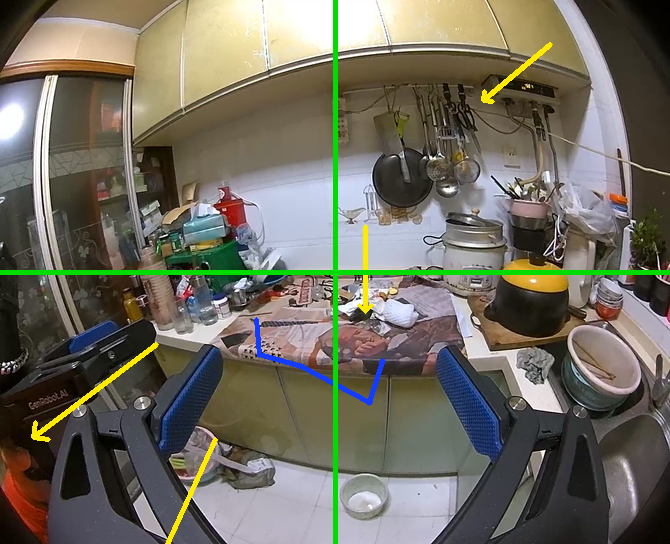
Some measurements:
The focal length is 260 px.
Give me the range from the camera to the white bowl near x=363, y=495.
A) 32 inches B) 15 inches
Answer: A)
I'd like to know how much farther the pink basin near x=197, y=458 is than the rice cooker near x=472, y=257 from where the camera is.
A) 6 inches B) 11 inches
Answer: A)
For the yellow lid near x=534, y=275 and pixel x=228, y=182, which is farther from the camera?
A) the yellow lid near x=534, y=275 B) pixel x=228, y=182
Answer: B)
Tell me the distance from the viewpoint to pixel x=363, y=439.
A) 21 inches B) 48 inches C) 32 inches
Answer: C)
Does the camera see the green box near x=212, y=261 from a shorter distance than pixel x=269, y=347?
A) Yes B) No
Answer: B)
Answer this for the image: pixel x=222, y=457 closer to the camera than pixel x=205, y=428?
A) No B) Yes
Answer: B)
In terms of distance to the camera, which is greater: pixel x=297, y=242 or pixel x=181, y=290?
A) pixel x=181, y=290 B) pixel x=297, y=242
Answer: B)
